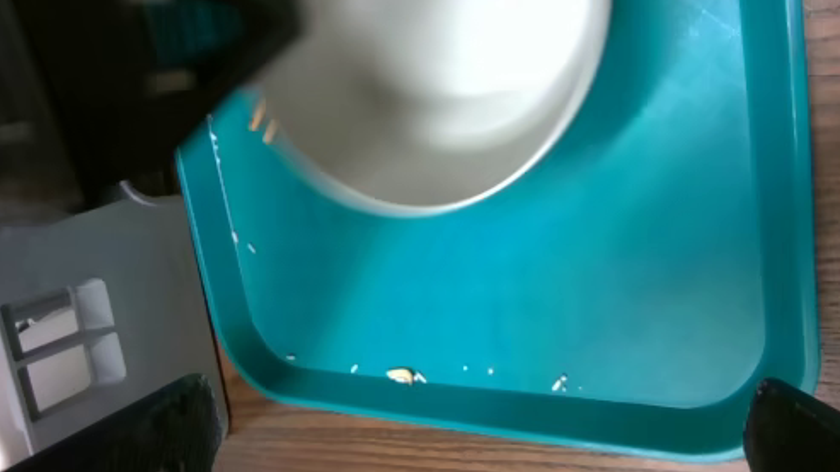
Suppose you drive the end effector forward by 20 cm. Would you still come up short of the teal tray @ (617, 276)?
A. Yes B. No
-> B. No
How far does the teal tray sit to either side of the jaws?
A. right by 5.4 cm B. left by 5.4 cm
-> A. right by 5.4 cm
